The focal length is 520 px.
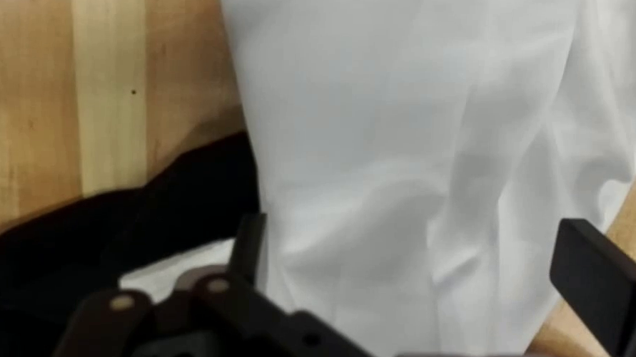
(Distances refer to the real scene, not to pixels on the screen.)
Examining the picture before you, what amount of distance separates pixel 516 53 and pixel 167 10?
0.126 metres

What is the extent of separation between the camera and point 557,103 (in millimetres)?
195

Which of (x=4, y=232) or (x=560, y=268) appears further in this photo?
(x=4, y=232)

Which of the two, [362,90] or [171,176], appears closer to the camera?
[362,90]

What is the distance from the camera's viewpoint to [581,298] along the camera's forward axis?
0.144 meters

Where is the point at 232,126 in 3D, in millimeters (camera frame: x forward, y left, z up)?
(210, 34, 21)

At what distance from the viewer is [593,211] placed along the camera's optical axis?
203 mm

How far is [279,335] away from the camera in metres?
0.089

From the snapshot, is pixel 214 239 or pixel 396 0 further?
pixel 214 239

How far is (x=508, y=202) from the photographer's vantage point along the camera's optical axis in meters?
0.207

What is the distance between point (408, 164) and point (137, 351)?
0.124 metres

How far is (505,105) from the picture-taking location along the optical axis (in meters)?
0.188

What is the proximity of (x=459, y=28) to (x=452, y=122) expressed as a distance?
33 millimetres

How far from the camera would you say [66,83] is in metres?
0.202

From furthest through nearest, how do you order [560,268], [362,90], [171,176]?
[171,176] > [362,90] > [560,268]

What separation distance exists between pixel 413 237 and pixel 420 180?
23 millimetres

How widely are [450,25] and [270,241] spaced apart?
10.0cm

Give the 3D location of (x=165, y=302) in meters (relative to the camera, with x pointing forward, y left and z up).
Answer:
(0.115, 0.033, -0.027)

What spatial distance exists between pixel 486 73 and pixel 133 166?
14.2 cm

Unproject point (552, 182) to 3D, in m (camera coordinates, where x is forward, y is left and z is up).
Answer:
(0.203, -0.091, -0.001)

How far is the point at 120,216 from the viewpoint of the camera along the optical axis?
212 millimetres

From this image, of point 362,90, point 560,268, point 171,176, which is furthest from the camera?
point 171,176

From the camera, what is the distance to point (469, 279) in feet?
0.683
